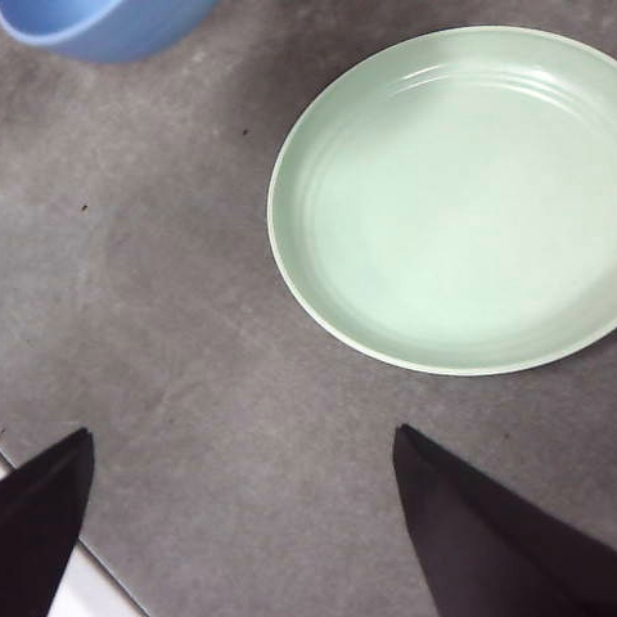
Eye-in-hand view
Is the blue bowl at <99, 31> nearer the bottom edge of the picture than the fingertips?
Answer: no
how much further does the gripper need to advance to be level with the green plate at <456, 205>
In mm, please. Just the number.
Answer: 213
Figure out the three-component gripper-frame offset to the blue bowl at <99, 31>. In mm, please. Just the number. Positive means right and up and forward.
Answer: (-61, 92, 167)
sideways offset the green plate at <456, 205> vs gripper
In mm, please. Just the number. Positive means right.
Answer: 117
